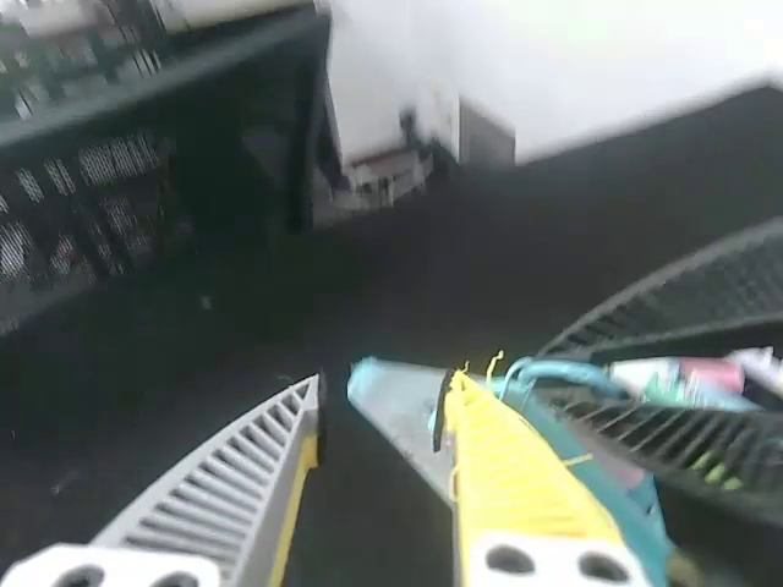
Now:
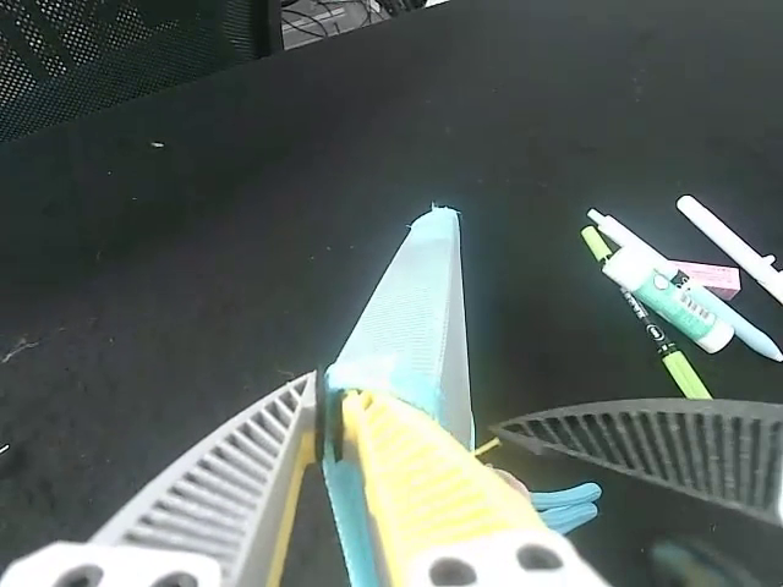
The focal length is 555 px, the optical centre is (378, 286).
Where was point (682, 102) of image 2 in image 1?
[671, 250]
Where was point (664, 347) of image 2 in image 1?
hidden
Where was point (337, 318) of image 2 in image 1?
[371, 445]
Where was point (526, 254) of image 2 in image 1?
hidden
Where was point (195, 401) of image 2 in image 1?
hidden
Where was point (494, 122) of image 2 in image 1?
[507, 275]
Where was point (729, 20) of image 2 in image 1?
[704, 186]
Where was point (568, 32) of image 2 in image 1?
[564, 205]
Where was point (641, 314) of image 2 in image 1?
hidden
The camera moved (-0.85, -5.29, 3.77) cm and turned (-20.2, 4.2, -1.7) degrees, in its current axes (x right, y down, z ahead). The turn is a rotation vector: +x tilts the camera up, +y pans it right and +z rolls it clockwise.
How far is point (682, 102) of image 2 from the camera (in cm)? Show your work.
In image 1: (671, 250)
Lens distortion: small
With the camera's turn undone = (671, 250) rotated by (20.2, -4.2, 1.7) degrees = (647, 54)
Shift in y = 54 − 102 = -48 px
Pixels from centre = 54 − 286 = -232 px
Depth = (focal length × move down − pixels from centre × move ahead) / shift = (555 × (-5.29) − (-232) × 3.77) / (-48) = (-2935.95 − (-874.64)) / (-48) = -2061.31 / (-48) = 42.9 cm
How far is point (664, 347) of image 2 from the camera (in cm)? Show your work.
In image 1: hidden, so can't triangulate
Estimated depth ≈ 34.5 cm
